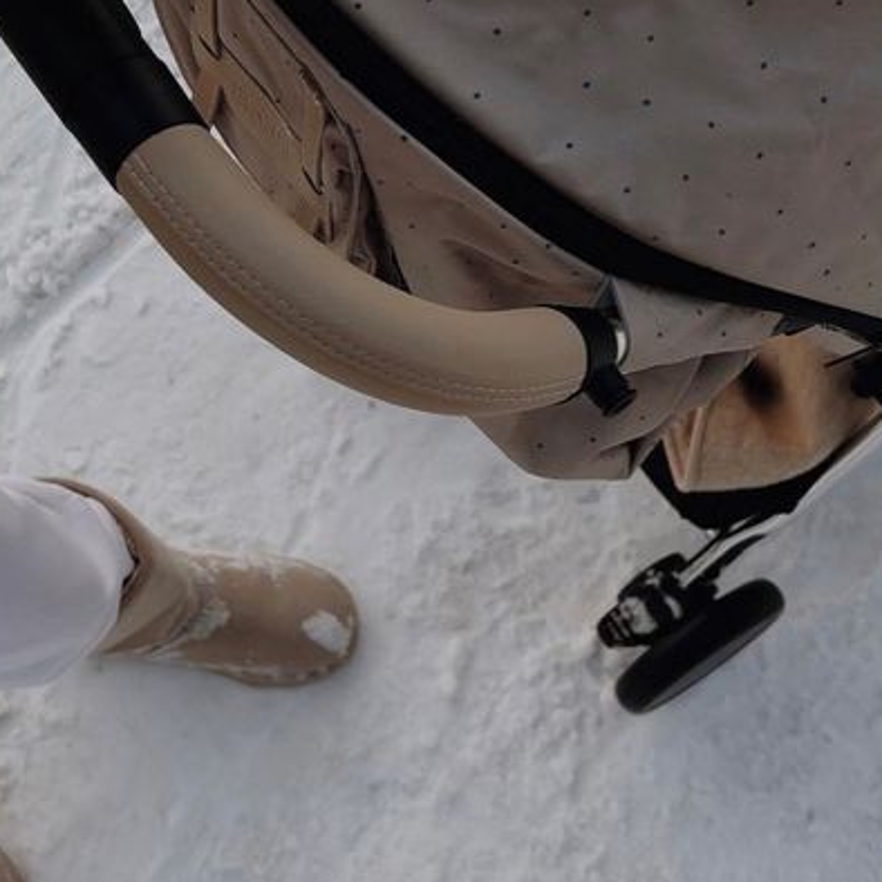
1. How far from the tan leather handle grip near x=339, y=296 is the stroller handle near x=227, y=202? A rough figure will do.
48 millimeters
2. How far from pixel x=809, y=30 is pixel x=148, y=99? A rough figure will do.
256 millimeters
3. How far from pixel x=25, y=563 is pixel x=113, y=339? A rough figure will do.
417 millimeters
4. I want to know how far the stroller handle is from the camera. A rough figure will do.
797 millimeters
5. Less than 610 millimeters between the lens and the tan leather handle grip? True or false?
false
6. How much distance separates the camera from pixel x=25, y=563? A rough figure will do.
1080 millimeters
